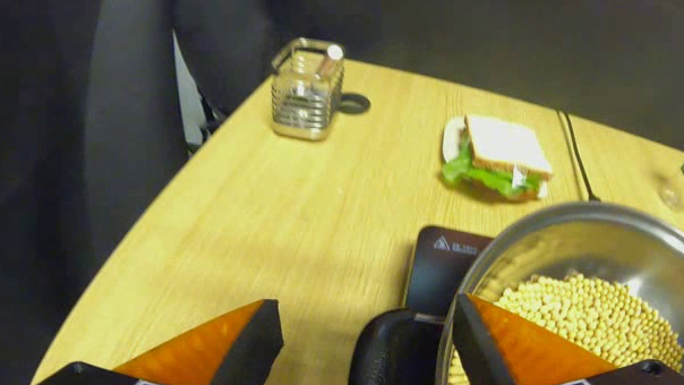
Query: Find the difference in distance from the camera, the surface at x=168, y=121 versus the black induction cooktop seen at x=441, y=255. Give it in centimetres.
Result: about 39.0 cm
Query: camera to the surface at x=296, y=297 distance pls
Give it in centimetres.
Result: about 27.5 cm
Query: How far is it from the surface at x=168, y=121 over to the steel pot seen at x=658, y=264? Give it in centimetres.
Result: about 79.2 cm
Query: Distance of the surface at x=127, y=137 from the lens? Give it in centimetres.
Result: about 59.6 cm
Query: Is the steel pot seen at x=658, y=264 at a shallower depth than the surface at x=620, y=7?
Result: yes
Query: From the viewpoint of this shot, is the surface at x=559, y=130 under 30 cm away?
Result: no
